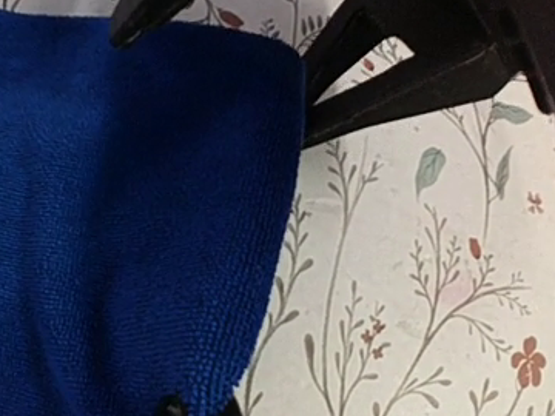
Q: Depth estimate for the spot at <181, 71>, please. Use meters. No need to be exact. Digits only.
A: 0.16
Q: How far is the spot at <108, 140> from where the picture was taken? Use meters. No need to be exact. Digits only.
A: 0.15
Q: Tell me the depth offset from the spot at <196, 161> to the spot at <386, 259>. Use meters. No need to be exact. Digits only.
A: 0.03
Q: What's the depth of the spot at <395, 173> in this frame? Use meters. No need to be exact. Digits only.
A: 0.19
